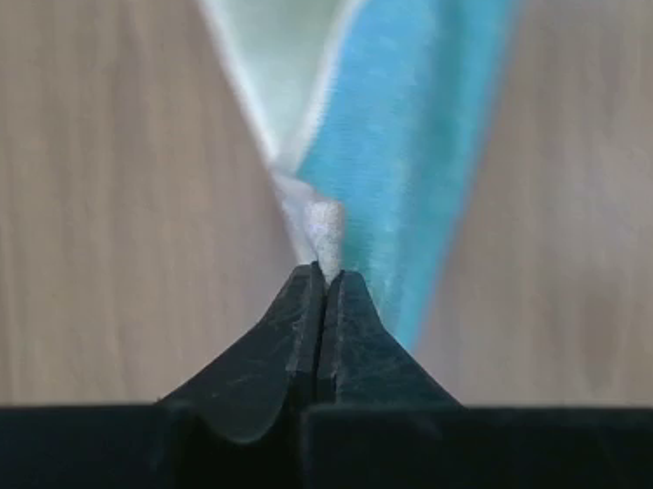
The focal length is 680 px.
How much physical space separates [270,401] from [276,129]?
217 millimetres

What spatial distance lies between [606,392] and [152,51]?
0.249m

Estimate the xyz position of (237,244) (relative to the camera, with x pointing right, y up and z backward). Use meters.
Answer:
(-0.039, 0.000, -0.305)

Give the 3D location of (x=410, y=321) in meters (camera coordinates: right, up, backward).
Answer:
(0.036, -0.033, -0.297)

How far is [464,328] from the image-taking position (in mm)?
301

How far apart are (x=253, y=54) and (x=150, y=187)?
7.5cm

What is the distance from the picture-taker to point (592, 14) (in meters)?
0.267

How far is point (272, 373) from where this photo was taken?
90 millimetres

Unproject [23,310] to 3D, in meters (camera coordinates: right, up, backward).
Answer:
(-0.140, -0.030, -0.323)

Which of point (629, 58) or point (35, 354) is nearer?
point (629, 58)

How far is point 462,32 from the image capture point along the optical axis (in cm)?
26.2

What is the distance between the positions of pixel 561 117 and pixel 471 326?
98 millimetres

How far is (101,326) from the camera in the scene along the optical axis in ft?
1.051

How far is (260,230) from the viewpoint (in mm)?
302

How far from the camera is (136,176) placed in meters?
0.303

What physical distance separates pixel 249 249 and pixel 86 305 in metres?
0.082

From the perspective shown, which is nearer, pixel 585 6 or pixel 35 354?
pixel 585 6

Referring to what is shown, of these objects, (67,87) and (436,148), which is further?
(67,87)

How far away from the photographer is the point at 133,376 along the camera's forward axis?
32.4 cm

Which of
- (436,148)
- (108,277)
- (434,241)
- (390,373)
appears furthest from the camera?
(108,277)

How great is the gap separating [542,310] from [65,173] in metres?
0.219

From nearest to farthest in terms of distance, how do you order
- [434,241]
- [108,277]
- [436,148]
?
[436,148]
[434,241]
[108,277]

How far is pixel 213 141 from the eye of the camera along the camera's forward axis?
29.6cm
